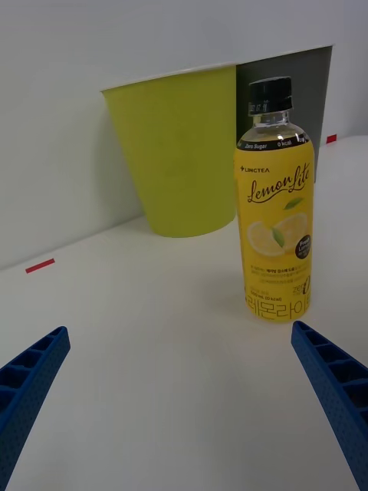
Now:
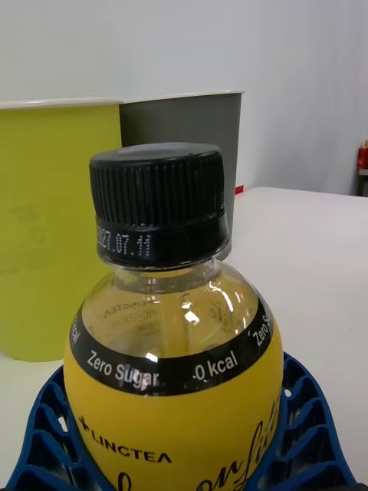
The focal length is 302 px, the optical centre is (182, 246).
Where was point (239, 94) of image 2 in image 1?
[330, 47]
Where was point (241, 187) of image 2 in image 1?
[335, 136]
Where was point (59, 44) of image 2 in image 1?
[191, 23]
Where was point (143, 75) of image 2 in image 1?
[251, 39]
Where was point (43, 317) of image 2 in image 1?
[182, 206]
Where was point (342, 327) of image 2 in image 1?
out of view
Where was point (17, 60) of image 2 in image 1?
[165, 40]
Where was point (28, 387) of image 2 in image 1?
[172, 248]
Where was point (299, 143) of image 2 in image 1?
out of view
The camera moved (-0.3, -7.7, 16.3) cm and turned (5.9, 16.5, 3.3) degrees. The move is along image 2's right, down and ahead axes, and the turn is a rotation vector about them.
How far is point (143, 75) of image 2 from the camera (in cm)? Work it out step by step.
Same point in image 1: (251, 39)
Lens distortion: small
Without the rotation = (251, 39) rotated by (-5.9, -16.5, -3.3) degrees = (151, 84)
Disparity in y = 84 - 75 = 9 px, too small to triangulate
Depth: about 47.8 cm
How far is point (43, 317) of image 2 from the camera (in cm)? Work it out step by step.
Same point in image 1: (182, 206)
Lens distortion: small
Without the rotation = (182, 206) rotated by (-5.9, -16.5, -3.3) degrees = (91, 239)
Disparity in y = 239 - 317 = -78 px
Pixels from centre = 239 - 246 = -7 px
Depth = (focal length * move down - pixels from centre * move ahead) / disparity = (302 * (-7.7) - (-7) * 16.3) / (-78) = (-2325.4 - (-114.1)) / (-78) = -2211.3 / (-78) = 28.4 cm
